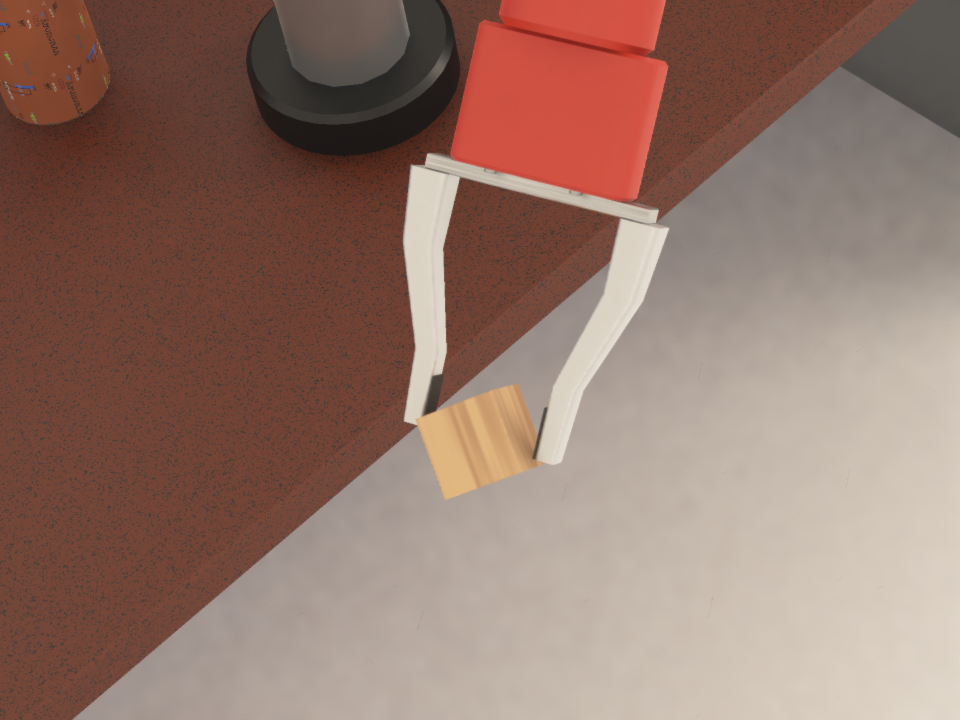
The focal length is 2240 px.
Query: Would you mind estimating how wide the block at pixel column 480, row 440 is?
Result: I'd put it at 1.7 in.
